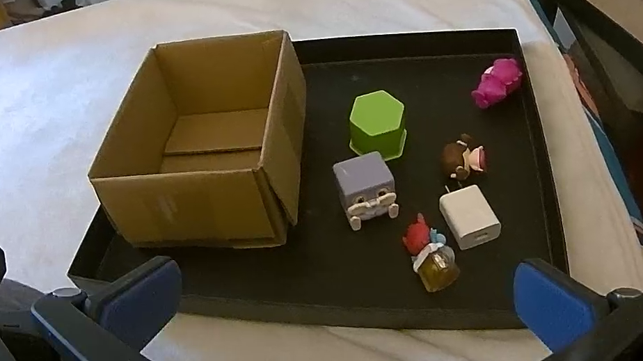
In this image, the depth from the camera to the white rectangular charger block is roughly 42.1 centimetres.
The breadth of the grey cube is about 4.7 centimetres.
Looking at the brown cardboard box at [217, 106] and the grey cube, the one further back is the brown cardboard box.
